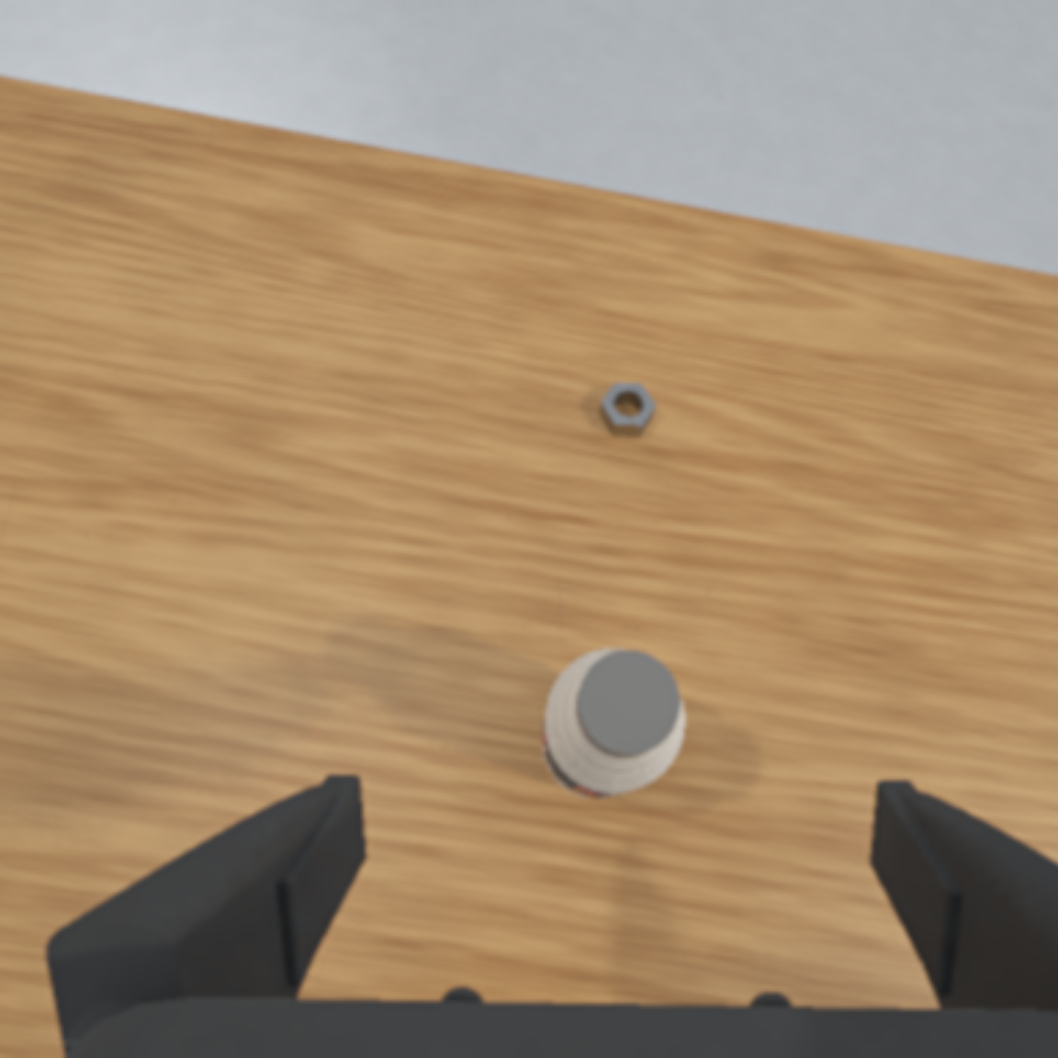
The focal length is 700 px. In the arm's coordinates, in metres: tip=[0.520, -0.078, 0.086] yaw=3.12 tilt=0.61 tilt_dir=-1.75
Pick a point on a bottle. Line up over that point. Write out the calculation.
Bottle: at (615, 720)
Spot straight below the gripper: (571, 817)
Error right in the image ≈ 0.005 m
Error up in the image ≈ 0.026 m
Image right, in the arm's axes = (cos(yaw), sin(yaw)) = (cos(3.12), sin(3.12)) = (-1.000, 0.022)
Image up, in the arm's axes = (-sin(yaw), cos(yaw)) = (-0.022, -1.000)
Move = error right × image right + error up × image up = 0.005 × (-1.000, 0.022) + 0.026 × (-0.022, -1.000) = (-0.006, -0.026) m
Goal = tip + move = (0.520, -0.078) + (-0.006, -0.026) = (0.514, -0.104) m
Distance to move = √((-0.006)² + (-0.026)²) = 0.027 m
Lined up before the move (within 0.02 m)? 0.027 ≥ 0.02, so no
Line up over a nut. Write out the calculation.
Nut: at (626, 398)
Spot straight below the gripper: (571, 817)
Error right in the image ≈ 0.022 m
Error up in the image ≈ 0.212 m
Image right, in the arm's axes = (cos(yaw), sin(yaw)) = (cos(3.12), sin(3.12)) = (-1.000, 0.022)
Image up, in the arm's axes = (-sin(yaw), cos(yaw)) = (-0.022, -1.000)
Move = error right × image right + error up × image up = 0.022 × (-1.000, 0.022) + 0.212 × (-0.022, -1.000) = (-0.027, -0.212) m
Goal = tip + move = (0.520, -0.078) + (-0.027, -0.212) = (0.493, -0.290) m
Distance to move = √((-0.027)² + (-0.212)²) = 0.214 m
Lined up before the move (within 0.02 m)? 0.214 ≥ 0.02, so no
